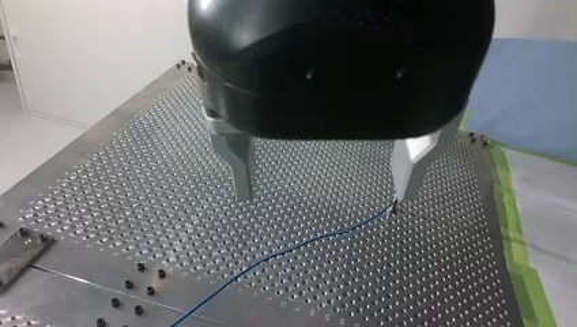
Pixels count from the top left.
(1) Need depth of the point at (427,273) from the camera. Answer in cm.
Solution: ~63.6cm
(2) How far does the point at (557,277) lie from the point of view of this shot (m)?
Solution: ~0.682m
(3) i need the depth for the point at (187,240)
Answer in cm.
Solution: ~60.9cm
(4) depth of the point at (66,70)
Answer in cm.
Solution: ~181.5cm
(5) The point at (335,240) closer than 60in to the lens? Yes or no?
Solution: yes
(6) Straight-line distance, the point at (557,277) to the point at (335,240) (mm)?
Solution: ~373mm
